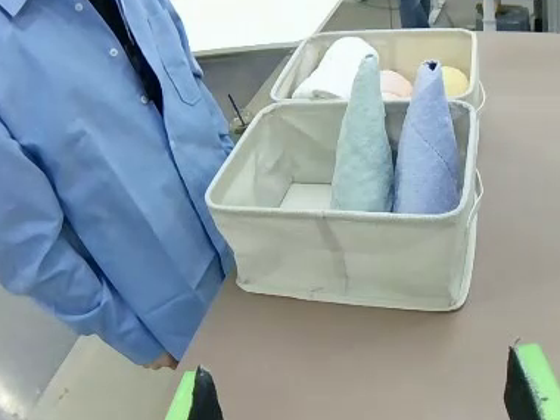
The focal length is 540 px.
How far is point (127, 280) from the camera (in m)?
0.599
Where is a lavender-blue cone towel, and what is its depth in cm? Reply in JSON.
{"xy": [426, 167], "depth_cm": 57.6}
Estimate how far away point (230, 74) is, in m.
2.363
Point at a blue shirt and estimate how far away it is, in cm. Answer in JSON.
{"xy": [78, 184], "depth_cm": 52.0}
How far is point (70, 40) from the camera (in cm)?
48.8
